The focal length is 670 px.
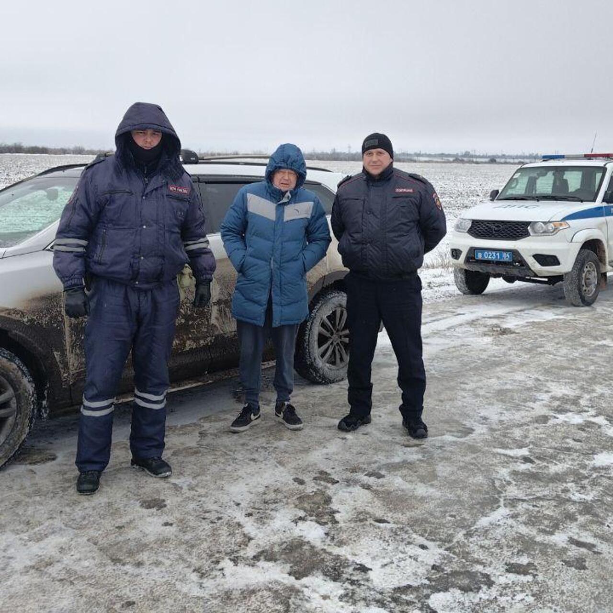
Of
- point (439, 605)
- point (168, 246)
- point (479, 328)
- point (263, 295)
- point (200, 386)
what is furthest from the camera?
point (479, 328)

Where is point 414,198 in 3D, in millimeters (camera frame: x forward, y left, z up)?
(4008, -646, 643)

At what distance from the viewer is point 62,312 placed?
358 centimetres

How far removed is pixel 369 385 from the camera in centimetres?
439

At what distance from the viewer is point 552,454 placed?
12.9 ft

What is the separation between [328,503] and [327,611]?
86 centimetres

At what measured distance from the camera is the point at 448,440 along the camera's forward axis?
13.7 feet

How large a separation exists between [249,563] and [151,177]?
6.32ft

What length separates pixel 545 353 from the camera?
6.21m

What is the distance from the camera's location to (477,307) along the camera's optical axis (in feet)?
27.9

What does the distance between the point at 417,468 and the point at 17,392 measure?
217cm

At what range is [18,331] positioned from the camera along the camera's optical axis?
11.2ft

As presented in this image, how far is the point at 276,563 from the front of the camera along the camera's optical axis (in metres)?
2.77

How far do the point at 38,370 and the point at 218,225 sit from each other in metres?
1.51

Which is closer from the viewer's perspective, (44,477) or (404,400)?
(44,477)

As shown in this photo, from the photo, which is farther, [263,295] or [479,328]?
[479,328]

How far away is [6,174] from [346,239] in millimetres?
35618

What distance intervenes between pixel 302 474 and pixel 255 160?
8.41ft

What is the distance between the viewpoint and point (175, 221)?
3453 millimetres

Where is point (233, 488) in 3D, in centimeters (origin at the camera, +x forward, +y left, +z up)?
(347, 38, -94)

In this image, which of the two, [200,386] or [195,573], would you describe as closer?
[195,573]

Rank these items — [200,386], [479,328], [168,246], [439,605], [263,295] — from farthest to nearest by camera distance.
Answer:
[479,328] > [200,386] > [263,295] > [168,246] > [439,605]

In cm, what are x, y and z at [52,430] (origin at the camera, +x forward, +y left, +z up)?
(423, 160, -78)
